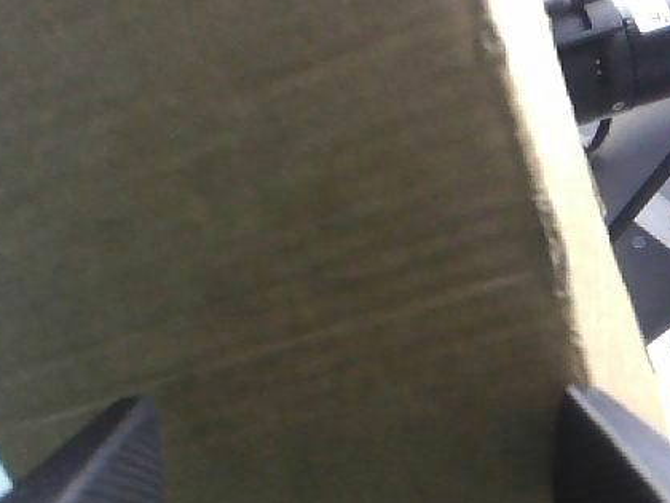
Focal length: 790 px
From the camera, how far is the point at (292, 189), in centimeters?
11.1 cm

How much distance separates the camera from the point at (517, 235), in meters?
0.108 m

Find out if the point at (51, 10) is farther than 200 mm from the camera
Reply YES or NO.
NO

